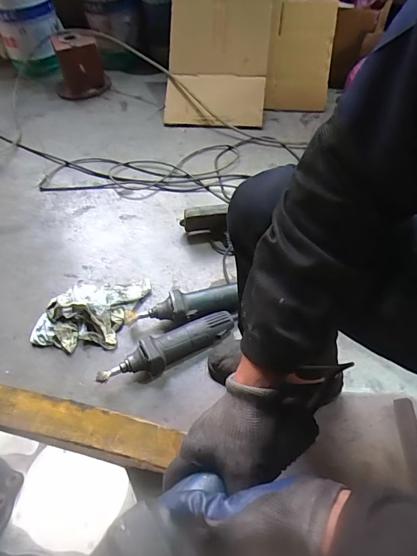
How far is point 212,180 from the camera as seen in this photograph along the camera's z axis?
116.6cm

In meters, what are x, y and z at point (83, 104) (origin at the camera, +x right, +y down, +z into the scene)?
(-0.494, -0.683, 1.500)

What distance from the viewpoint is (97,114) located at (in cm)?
141.0

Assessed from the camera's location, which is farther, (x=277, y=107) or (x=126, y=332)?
(x=277, y=107)

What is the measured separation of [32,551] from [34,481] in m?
0.088

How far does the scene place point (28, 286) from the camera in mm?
944

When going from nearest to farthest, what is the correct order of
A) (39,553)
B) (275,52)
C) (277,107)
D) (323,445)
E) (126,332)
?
(39,553) < (323,445) < (126,332) < (275,52) < (277,107)

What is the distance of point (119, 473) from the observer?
573 millimetres

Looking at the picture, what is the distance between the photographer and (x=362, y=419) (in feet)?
2.350

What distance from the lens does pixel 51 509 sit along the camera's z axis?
21.64 inches

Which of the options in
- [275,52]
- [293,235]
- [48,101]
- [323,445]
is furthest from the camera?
[48,101]

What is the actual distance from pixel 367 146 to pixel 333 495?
27.9 cm

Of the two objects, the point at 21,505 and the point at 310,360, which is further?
the point at 21,505

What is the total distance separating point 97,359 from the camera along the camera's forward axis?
31.88 inches

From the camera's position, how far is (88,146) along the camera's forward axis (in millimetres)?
1316

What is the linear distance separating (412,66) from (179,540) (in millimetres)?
406

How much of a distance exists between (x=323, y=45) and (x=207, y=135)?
47.4cm

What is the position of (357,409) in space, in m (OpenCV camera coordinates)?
(0.284, 0.250, 0.727)

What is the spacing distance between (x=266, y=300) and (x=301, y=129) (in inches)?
43.83

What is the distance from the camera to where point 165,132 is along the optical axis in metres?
1.345

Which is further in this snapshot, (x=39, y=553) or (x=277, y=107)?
(x=277, y=107)

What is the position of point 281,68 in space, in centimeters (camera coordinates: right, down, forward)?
(23.8, -68.2, 123.6)

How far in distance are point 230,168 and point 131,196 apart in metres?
0.319
